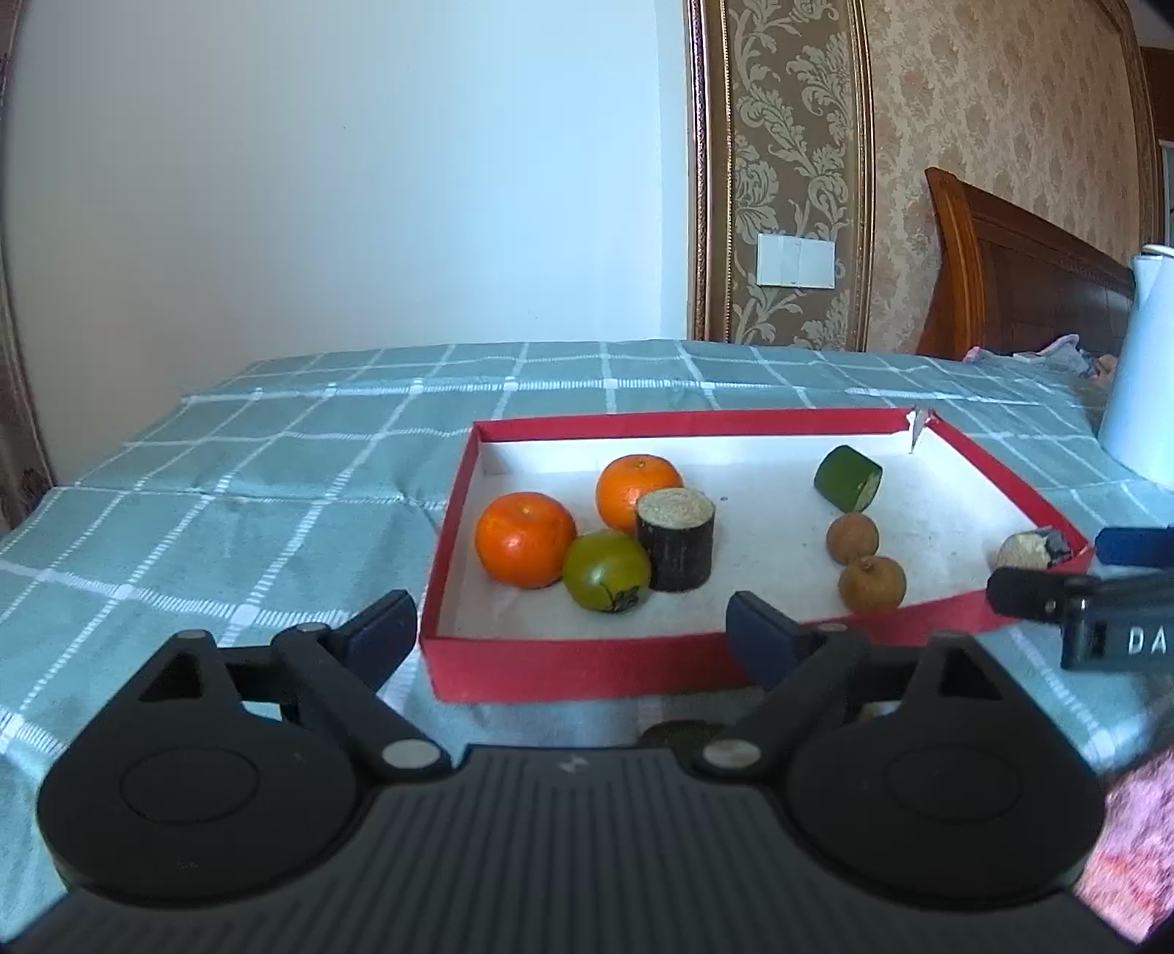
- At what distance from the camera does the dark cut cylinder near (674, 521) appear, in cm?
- 22.1 centimetres
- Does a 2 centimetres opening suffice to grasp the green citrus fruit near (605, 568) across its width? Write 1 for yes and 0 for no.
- 0
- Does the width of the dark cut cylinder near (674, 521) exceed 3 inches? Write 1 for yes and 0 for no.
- 0
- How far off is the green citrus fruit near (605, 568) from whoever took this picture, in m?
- 0.205 metres
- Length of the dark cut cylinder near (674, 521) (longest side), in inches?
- 1.8 inches
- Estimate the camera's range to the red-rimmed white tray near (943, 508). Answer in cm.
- 28.5 centimetres
